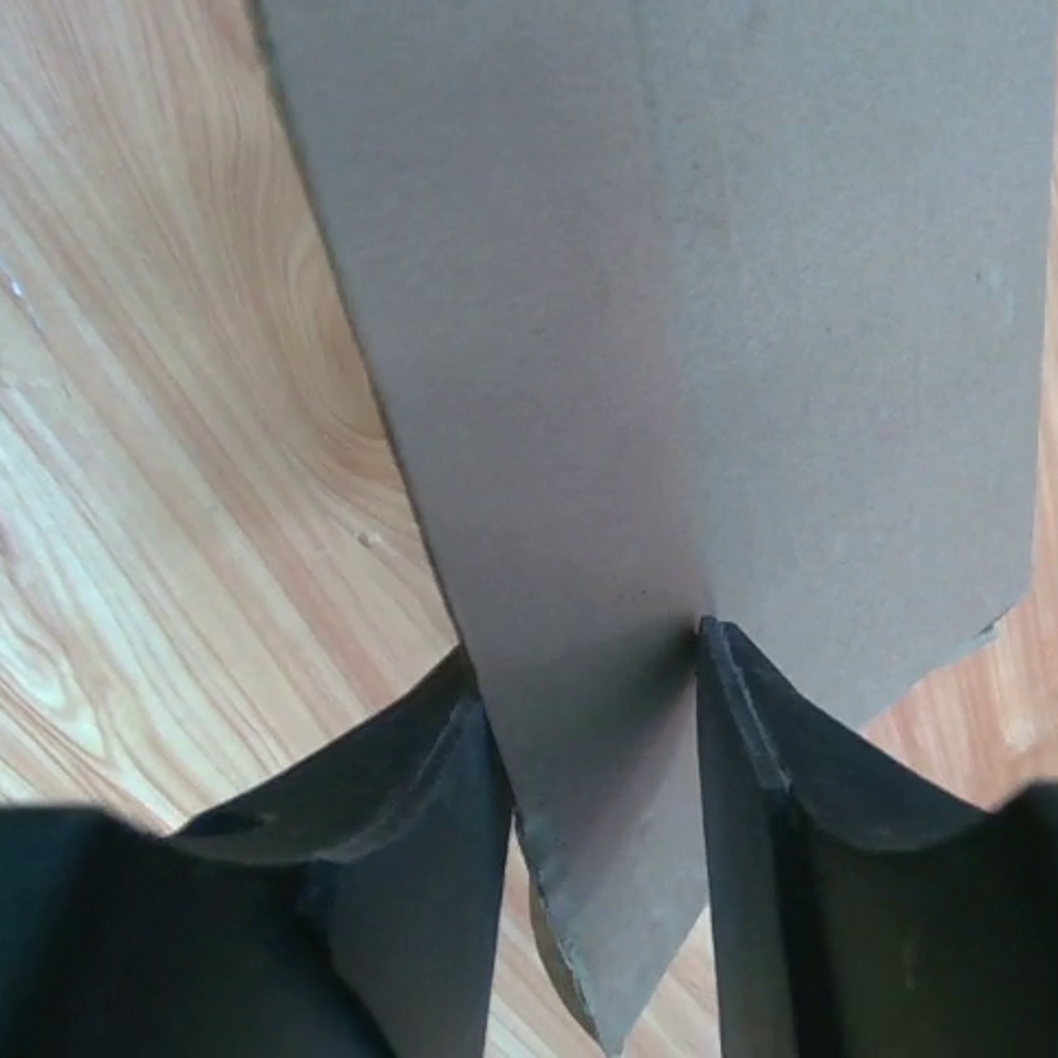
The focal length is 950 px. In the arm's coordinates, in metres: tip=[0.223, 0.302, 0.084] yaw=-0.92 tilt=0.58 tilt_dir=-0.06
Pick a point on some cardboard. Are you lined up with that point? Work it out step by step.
Cardboard: pixel (682, 210)
Going straight down, the gripper lands at: (567, 637)
Gap right in the image ≈ 0.015 m
Gap up in the image ≈ 0.064 m
Image right, in the arm's axes = (cos(yaw), sin(yaw)) = (cos(-0.92), sin(-0.92)) = (0.606, -0.796)
Image up, in the arm's axes = (-sin(yaw), cos(yaw)) = (0.796, 0.606)
Move = gap right × image right + gap up × image up = 0.015 × (0.606, -0.796) + 0.064 × (0.796, 0.606) = (0.060, 0.027) m
Goal = tip + move = (0.223, 0.302) + (0.060, 0.027) = (0.283, 0.329) m
Distance to move = √(0.060² + 0.027²) = 0.066 m
Lined up (within 0.02 m)? 0.066 ≥ 0.02, so no
